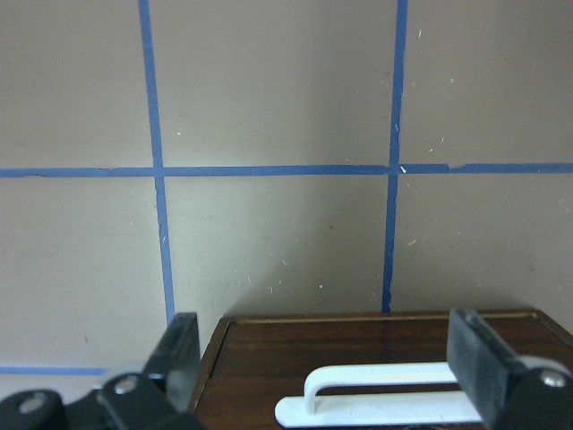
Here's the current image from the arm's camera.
how far away is point x=389, y=79 from the camera in this shot
Round it.
About 40 centimetres from the camera.

For this photo, is point x=329, y=348 or point x=15, y=273 closer to the camera?
Pretty sure it's point x=329, y=348.

distance point x=22, y=116 and point x=337, y=226
Round it.
Around 34 centimetres, point to point.

